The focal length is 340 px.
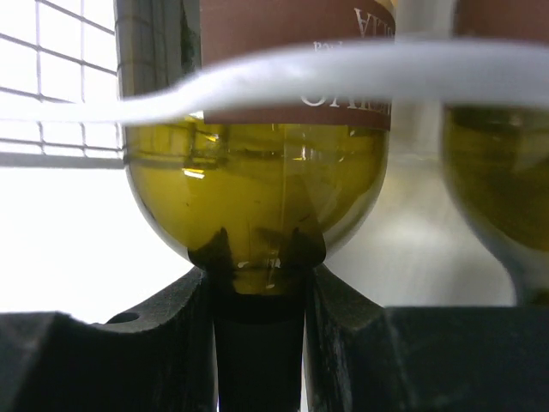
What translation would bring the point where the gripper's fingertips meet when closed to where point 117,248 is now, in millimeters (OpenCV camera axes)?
(-89, 5, 52)

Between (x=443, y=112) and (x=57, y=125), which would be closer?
(x=443, y=112)

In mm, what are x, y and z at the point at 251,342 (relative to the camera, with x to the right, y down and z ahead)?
(-8, 41, 102)

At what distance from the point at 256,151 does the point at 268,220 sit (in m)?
0.018

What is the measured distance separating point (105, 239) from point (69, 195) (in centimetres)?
4.2

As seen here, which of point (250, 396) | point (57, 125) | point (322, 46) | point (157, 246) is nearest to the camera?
point (322, 46)

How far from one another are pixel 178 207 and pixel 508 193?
0.106m

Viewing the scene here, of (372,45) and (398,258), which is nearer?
(372,45)

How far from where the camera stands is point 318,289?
0.093m

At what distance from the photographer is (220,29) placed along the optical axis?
0.074 metres

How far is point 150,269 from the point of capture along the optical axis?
192 mm

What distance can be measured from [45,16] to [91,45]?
4.7 cm

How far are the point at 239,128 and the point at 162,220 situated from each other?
0.035m

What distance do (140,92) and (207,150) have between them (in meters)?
0.024

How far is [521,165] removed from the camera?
107mm

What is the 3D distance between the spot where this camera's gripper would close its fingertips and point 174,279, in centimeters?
6.5

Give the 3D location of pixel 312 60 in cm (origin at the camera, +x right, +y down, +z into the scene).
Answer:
(0.8, -3.4, 7.7)

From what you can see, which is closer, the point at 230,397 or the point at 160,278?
the point at 230,397

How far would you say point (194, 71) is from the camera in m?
0.078

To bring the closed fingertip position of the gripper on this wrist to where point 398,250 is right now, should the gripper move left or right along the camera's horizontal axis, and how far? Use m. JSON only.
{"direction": "right", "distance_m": 0.056}

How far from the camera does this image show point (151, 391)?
0.063 metres

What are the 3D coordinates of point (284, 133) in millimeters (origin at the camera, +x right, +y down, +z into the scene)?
(2, -17, 79)

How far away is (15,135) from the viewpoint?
0.235 metres

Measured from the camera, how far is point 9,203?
9.56 inches

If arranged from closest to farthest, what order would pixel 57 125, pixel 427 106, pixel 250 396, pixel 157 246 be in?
1. pixel 250 396
2. pixel 427 106
3. pixel 157 246
4. pixel 57 125

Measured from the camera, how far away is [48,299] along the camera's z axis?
23.1 cm

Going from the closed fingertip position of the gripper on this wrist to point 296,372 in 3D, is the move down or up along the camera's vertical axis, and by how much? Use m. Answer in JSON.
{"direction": "down", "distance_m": 0.035}
